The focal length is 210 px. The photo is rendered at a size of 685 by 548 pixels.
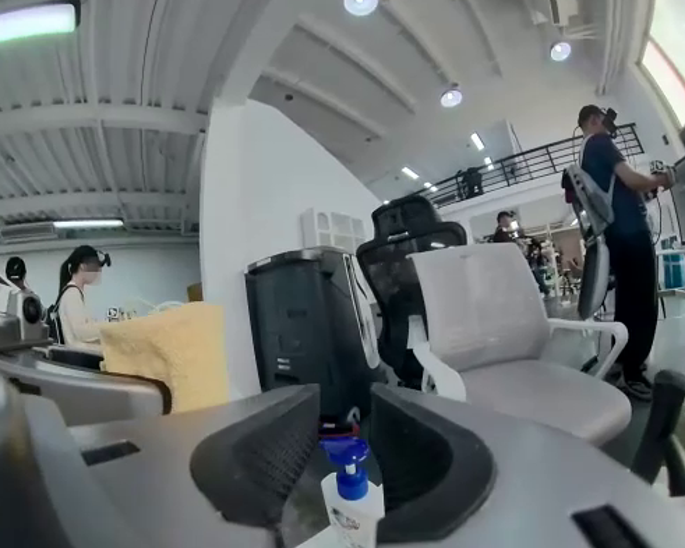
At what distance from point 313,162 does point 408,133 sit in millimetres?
4250

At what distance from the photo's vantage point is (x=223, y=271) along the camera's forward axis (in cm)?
117.1

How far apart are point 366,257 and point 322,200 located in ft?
7.086

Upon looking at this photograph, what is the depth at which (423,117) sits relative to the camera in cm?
502.9

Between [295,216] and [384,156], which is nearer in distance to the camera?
[295,216]

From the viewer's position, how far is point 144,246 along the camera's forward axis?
2931mm

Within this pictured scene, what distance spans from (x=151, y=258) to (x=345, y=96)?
18.981ft

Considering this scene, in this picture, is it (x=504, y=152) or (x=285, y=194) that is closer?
(x=285, y=194)

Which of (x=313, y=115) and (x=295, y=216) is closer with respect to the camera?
(x=295, y=216)

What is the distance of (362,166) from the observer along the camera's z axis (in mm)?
6500

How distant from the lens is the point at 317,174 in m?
2.927

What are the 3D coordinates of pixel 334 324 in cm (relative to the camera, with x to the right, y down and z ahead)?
(-4.4, 26.6, 109.3)

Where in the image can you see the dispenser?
(352, 502)

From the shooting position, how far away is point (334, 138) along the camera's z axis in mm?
5648

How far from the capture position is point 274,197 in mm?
2374

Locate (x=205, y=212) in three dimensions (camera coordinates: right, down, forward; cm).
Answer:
(-83.2, -38.3, 113.3)

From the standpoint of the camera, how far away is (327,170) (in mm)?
3076

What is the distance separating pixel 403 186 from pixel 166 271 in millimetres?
6933
